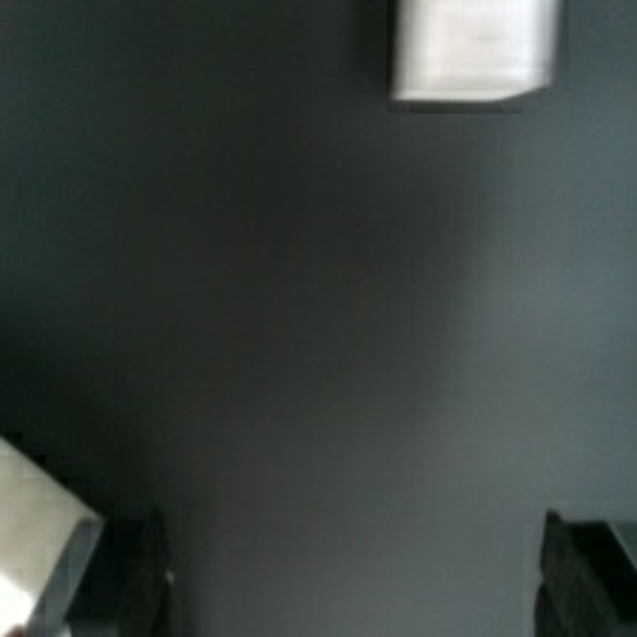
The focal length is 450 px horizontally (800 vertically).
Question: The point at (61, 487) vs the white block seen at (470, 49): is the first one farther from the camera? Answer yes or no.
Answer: Yes.

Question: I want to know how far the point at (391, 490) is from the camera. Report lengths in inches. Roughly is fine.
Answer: 6 inches.

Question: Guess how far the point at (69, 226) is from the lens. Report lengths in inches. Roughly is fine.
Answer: I'd say 6 inches.

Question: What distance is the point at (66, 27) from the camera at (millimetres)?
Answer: I'd estimate 139 millimetres.

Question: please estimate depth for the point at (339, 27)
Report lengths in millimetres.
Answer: That's 138 millimetres.

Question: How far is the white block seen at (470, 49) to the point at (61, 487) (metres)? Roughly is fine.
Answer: Close to 0.15 metres.

